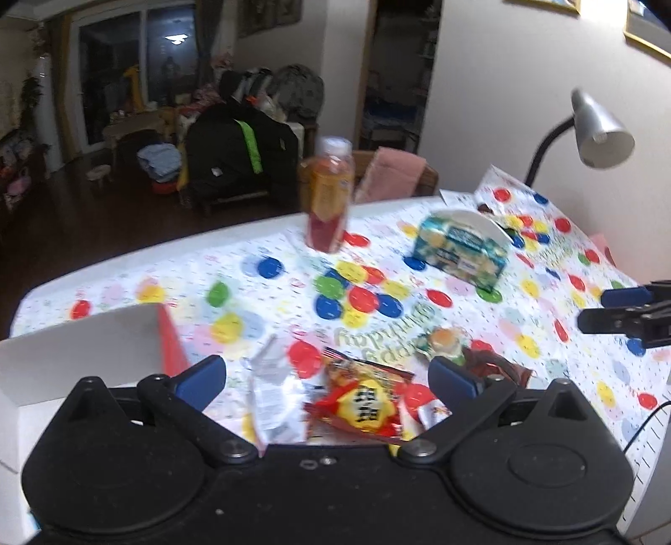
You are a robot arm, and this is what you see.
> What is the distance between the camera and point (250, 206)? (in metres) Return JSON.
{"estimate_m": 2.00}
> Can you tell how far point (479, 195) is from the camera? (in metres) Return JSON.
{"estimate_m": 0.73}
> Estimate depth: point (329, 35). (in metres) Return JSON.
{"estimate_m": 1.54}
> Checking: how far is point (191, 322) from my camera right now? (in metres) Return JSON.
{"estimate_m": 0.38}
